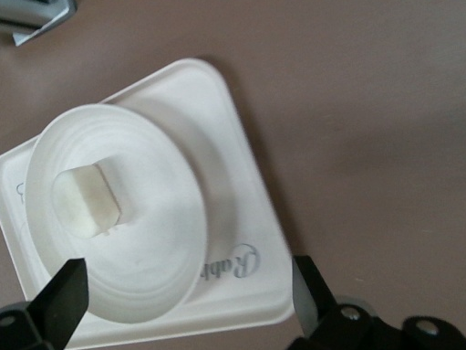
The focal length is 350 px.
How wide does the bun measure? Use centimetres. Return JSON.
Answer:
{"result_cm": 4.8}
